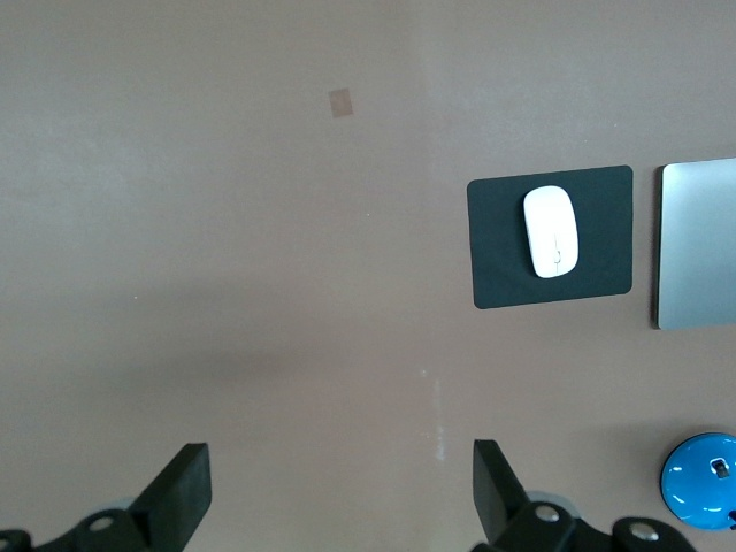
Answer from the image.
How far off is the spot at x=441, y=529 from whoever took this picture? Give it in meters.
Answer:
0.640 meters
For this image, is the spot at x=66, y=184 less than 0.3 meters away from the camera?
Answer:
no
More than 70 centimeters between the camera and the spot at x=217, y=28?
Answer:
no
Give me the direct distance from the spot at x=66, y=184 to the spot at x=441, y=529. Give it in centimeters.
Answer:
67.3 centimeters
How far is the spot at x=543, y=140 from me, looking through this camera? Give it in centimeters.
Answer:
53.4 centimeters
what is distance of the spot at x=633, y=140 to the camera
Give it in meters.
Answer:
0.538 meters
